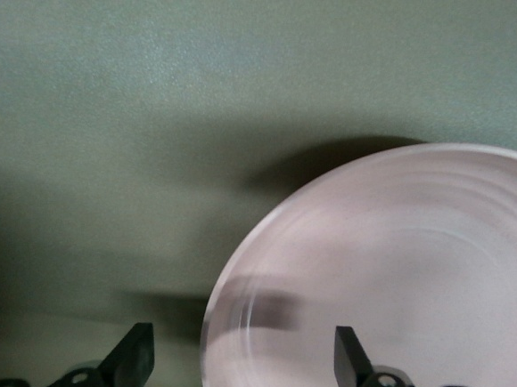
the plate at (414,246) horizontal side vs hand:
right
